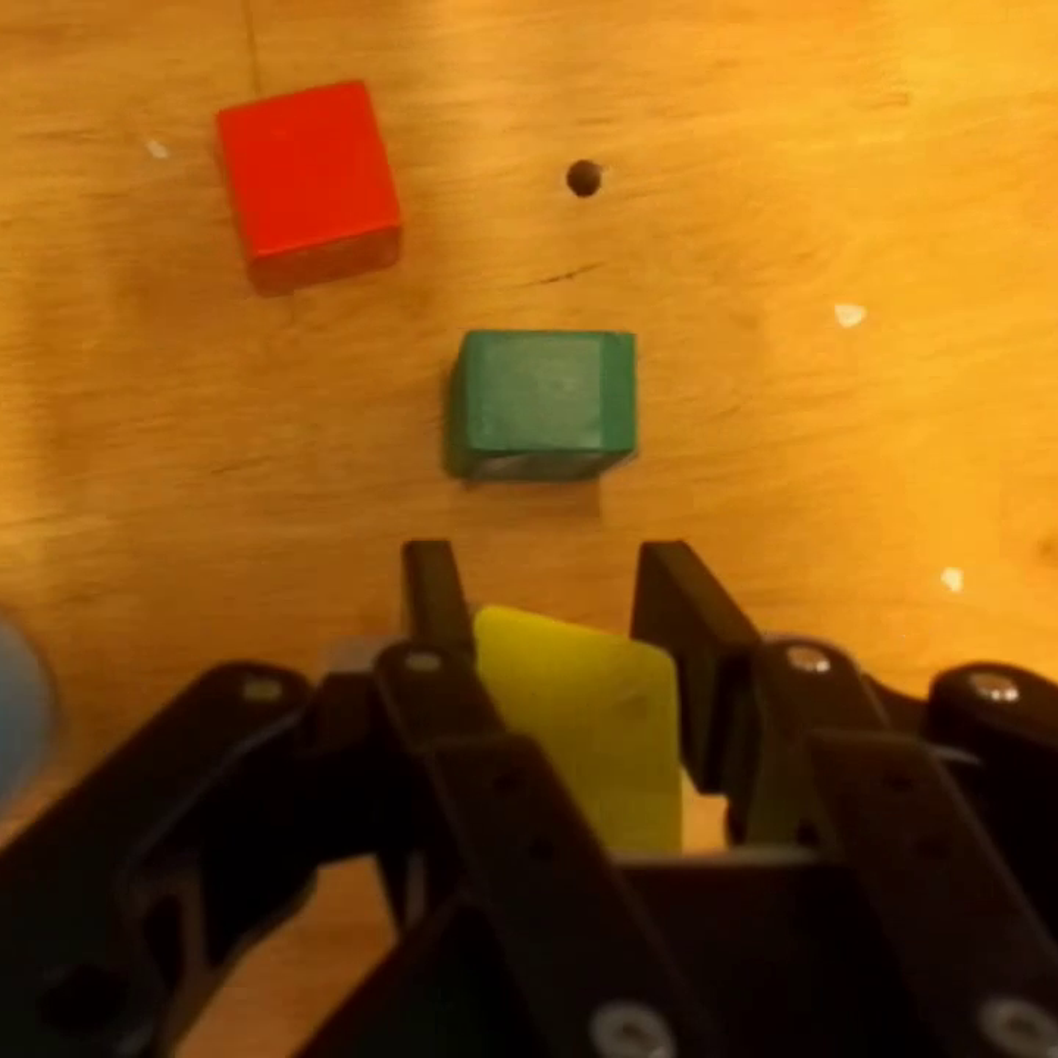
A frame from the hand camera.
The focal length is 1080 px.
In a mirrored, selfie-style preview of this shot, which way from the red cube at <301, 144> is the dark green block at <544, 387>: right or left? Format: JSON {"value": "left"}
Would a robot be mistaken if it reported that the dark green block at <544, 387> appears left of the red cube at <301, 144> in the camera image? Format: JSON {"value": "yes"}
